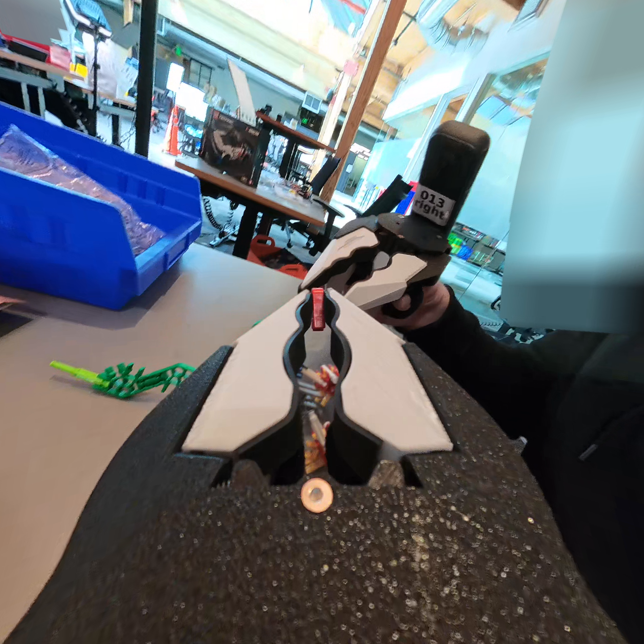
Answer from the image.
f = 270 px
i need the depth for the surface at [248, 282]
16.1 in
Depth reading at the surface at [610, 495]?
8.4 in
From where this photo was taken, how far away is the surface at [337, 42]?
193.3 in
closer one? the surface at [57, 196] / the surface at [380, 38]
The surface at [57, 196]
The surface at [300, 549] — depth?
1.8 in
Checking: how far is the surface at [380, 38] from the surface at [300, 549]?
164.4 in
